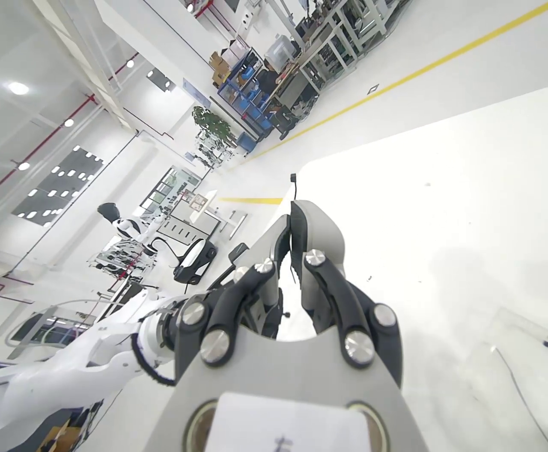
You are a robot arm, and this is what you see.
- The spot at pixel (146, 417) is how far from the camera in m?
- Approximately 1.81 meters
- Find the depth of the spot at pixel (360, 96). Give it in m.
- Approximately 2.46 meters
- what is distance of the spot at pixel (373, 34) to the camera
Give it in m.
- Approximately 3.01 meters
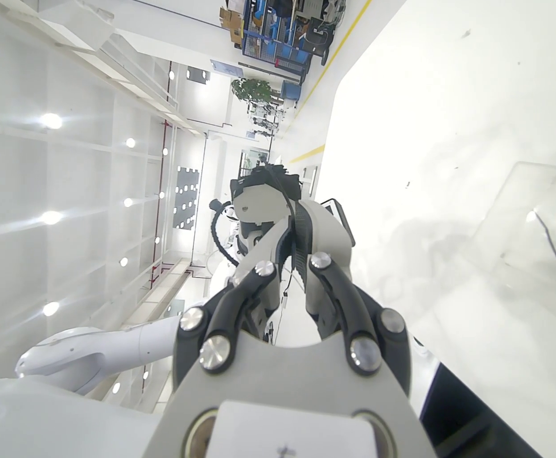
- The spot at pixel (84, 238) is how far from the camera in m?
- Approximately 5.03 meters
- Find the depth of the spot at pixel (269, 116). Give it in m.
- Approximately 6.07 meters
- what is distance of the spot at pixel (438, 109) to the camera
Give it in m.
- Approximately 0.26 meters
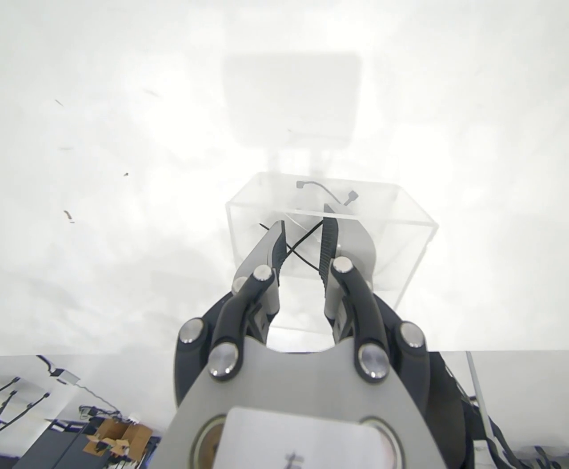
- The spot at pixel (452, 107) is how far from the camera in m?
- Approximately 0.10 meters
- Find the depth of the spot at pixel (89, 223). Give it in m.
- Approximately 0.16 meters
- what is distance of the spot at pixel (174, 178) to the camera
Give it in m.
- Approximately 0.13 meters
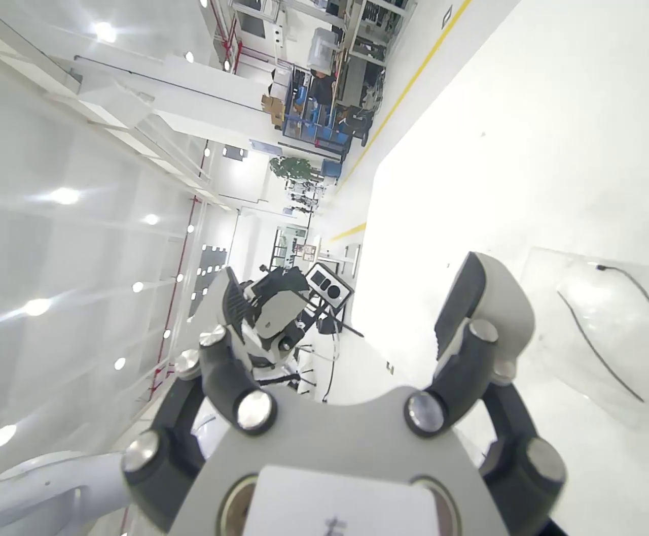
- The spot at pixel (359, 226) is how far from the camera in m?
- Approximately 3.37 meters
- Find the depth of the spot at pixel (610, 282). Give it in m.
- Approximately 0.18 meters
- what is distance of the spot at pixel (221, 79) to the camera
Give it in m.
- Approximately 4.62 meters
